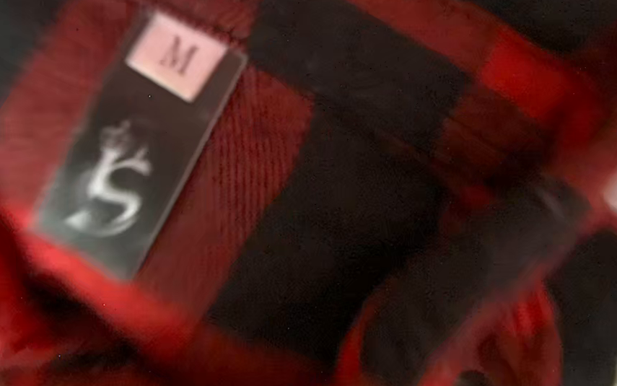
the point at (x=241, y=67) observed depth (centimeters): 8.4
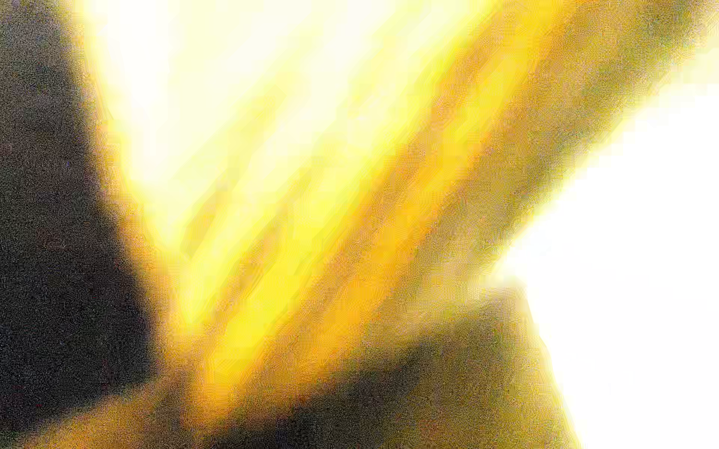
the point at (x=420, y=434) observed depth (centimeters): 3.0
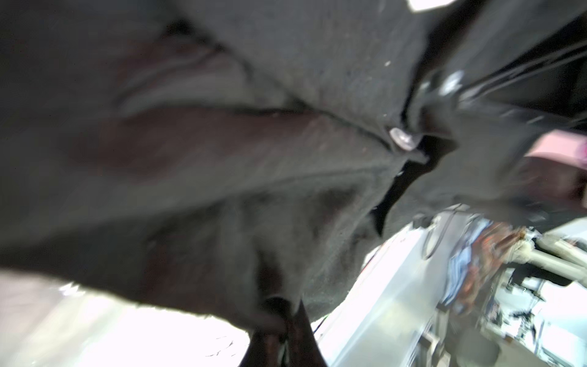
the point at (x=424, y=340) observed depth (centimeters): 58.8
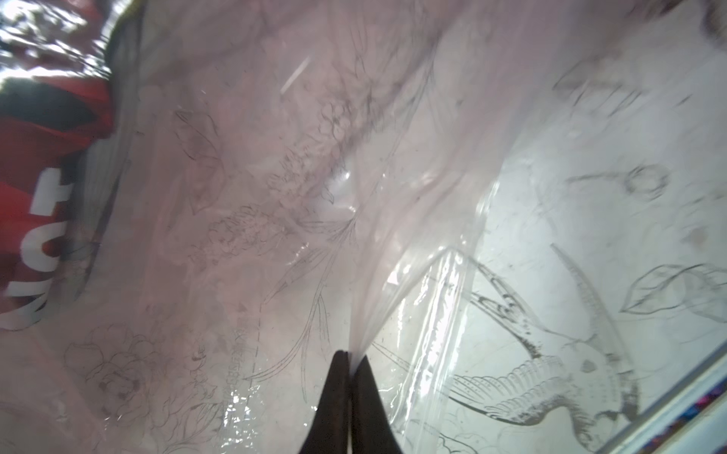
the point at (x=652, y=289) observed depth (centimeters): 15.0
